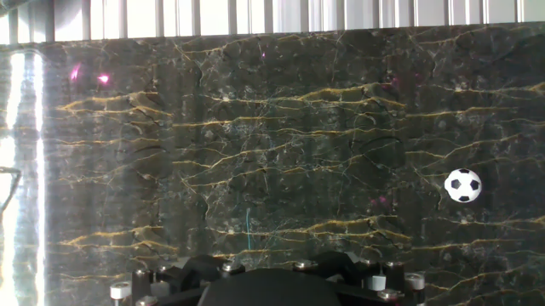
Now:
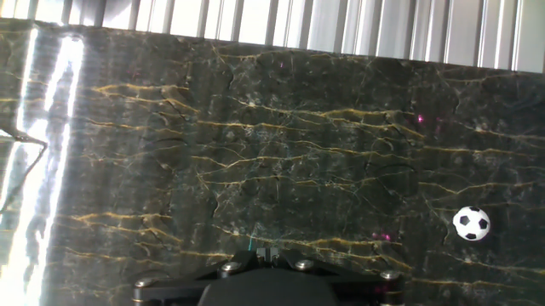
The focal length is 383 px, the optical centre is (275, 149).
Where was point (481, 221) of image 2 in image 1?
[472, 182]
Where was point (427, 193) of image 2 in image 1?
[416, 161]
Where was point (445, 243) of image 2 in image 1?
[440, 208]
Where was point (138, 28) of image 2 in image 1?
[93, 37]
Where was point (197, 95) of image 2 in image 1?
[168, 98]
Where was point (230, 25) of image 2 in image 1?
[189, 19]
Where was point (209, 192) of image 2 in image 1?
[196, 196]
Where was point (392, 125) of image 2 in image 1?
[372, 98]
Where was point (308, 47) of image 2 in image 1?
[274, 30]
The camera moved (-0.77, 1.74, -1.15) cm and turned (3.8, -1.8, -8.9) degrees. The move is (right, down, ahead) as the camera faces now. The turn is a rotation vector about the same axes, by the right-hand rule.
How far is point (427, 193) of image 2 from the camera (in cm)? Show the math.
In image 1: (416, 161)
Lens distortion: small
With the camera's turn undone = (416, 161) rotated by (-3.8, 1.8, 8.9) degrees = (425, 210)
Disparity in y = 210 - 193 = 17 px
Pixels from centre = 210 - 149 = 61 px
Depth = (focal length × move down - pixels from centre × move ahead) / disparity = (383 × 1.74 - 61 × (-1.15)) / 17 = (666.42 - (-70.15)) / 17 = 736.57 / 17 = 43.3 cm
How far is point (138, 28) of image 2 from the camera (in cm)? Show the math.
In image 1: (93, 37)
Lens distortion: small
With the camera's turn undone = (93, 37) rotated by (-3.8, 1.8, 8.9) degrees = (128, 40)
Disparity in y = 40 - 28 = 12 px
Pixels from centre = 40 - 149 = -109 px
Depth = (focal length × move down - pixels from centre × move ahead) / disparity = (383 × 1.74 - (-109) × (-1.15)) / 12 = (666.42 - 125.35) / 12 = 541.07 / 12 = 45.1 cm
